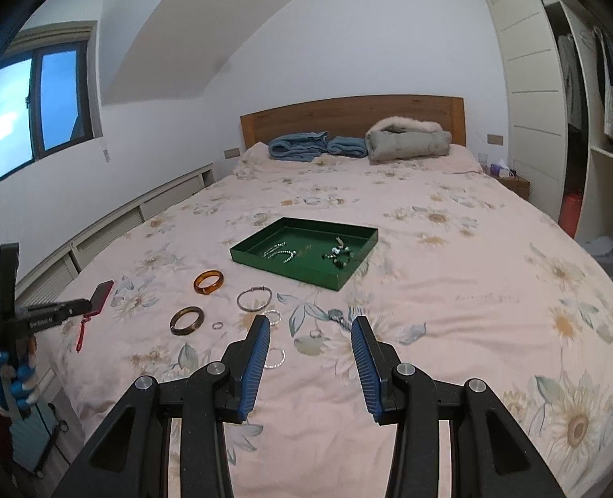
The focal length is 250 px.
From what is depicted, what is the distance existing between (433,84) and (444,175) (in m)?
1.028

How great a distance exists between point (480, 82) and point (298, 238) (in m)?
2.043

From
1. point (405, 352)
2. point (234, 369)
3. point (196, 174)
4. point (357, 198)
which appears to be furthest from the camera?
point (196, 174)

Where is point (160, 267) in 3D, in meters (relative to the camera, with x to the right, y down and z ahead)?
(-0.439, 0.053, 0.652)

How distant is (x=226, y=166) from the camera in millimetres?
2276

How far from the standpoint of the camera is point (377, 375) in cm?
7.5

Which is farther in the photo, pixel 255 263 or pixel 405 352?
pixel 255 263

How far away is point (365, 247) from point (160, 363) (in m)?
0.467

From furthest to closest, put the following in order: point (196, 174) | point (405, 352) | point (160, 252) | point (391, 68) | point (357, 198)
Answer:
point (196, 174)
point (391, 68)
point (357, 198)
point (160, 252)
point (405, 352)

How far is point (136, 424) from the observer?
0.148 feet

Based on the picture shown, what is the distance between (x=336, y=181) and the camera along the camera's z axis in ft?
3.841

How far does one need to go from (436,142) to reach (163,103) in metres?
2.066

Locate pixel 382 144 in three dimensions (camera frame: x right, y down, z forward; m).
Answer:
(0.454, -0.632, 1.353)

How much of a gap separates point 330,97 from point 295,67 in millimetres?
418

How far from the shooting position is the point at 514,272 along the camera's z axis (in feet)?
1.248

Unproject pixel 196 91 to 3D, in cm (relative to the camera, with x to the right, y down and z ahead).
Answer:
(-104.1, -149.3, 182.6)

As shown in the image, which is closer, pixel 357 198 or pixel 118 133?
pixel 357 198

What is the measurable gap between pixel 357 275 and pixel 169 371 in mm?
391

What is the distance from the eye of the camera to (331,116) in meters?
1.763

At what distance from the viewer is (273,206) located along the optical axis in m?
0.975

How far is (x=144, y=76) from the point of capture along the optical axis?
1.174 meters

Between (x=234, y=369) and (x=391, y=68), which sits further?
(x=391, y=68)

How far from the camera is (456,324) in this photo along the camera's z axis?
319 millimetres
